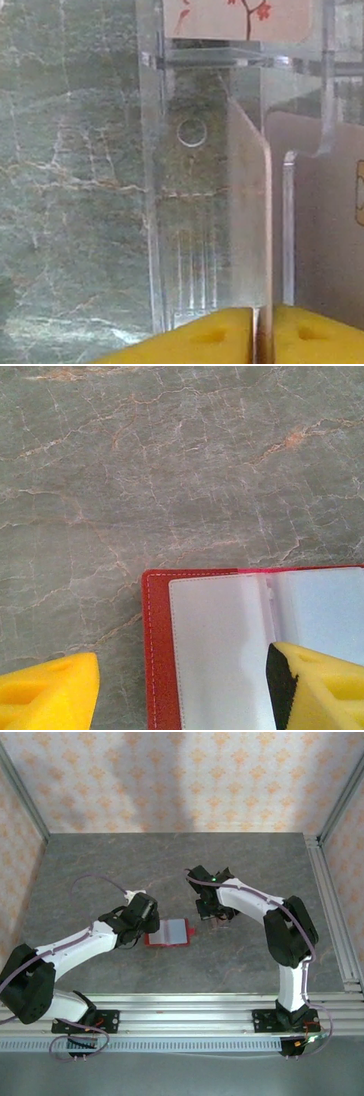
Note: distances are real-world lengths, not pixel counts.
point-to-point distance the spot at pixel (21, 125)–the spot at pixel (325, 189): 75 millimeters
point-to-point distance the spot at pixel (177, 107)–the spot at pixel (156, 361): 67 millimeters
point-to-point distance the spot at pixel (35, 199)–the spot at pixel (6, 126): 19 millimeters
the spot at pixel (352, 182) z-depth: 82 millimeters
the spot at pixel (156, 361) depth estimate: 75 millimeters
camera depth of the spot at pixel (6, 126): 131 millimeters
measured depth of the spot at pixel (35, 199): 136 millimeters
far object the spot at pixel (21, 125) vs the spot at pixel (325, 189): the spot at pixel (21, 125)
